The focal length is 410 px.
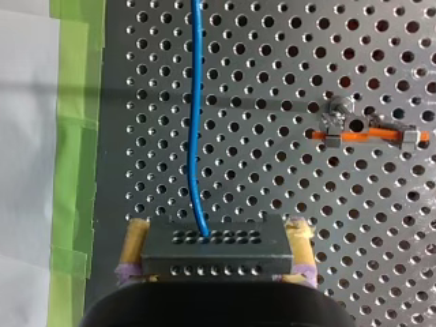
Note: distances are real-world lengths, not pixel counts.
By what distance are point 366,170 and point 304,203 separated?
53mm

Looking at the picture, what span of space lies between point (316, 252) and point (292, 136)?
98 mm

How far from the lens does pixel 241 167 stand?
13.32 inches

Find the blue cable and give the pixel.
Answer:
(195,114)

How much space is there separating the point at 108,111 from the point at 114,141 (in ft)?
0.086

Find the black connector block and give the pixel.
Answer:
(218,248)

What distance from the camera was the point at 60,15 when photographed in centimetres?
34.6

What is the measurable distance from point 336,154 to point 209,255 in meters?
0.230

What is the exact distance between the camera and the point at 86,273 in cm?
39.0

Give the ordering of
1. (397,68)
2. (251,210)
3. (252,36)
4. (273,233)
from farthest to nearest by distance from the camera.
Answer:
(251,210), (252,36), (397,68), (273,233)

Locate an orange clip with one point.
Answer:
(360,134)

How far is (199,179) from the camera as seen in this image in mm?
346

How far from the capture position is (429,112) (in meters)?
0.303

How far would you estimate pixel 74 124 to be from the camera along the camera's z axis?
1.189ft

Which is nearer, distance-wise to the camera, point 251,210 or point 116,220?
point 251,210

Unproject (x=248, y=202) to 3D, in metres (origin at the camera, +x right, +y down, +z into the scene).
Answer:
(0.026, 0.033, 0.343)

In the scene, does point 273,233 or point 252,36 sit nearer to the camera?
point 273,233

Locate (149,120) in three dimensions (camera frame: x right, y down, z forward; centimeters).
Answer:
(-5.8, -3.6, 34.6)

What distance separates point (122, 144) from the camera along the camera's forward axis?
0.356 m

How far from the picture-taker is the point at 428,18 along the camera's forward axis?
28.8 cm
